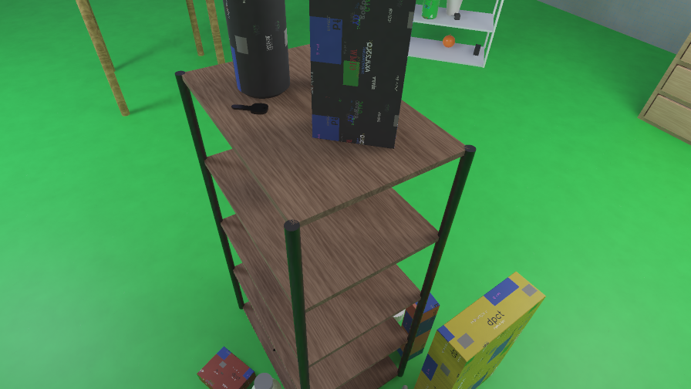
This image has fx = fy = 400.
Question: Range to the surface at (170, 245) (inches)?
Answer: About 41.0 inches.

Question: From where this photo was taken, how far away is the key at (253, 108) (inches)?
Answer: Estimated at 18.2 inches.

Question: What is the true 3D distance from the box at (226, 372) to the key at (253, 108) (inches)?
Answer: Around 22.2 inches.

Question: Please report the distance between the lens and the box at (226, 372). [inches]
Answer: That's 30.8 inches.

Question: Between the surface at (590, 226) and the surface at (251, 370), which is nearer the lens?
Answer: The surface at (251, 370) is closer to the camera.

